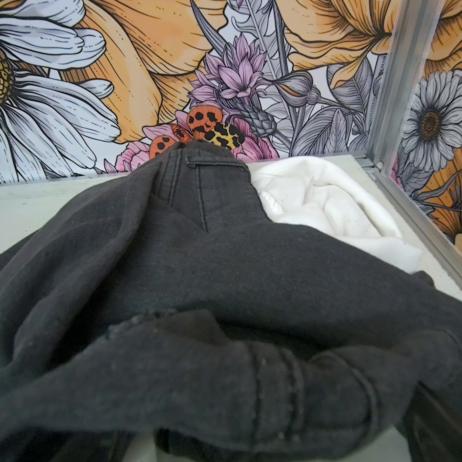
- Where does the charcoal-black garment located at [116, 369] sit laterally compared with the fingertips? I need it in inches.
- Roughly 1.3 inches to the left.
